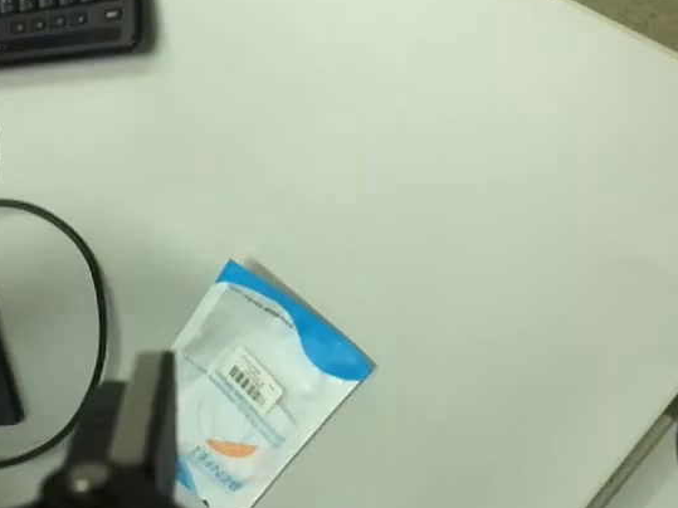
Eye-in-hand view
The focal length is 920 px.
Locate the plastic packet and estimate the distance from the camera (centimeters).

(x=269, y=385), 72.9 centimetres

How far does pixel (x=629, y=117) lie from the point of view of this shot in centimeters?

59.5

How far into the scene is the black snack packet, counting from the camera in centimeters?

black snack packet not visible

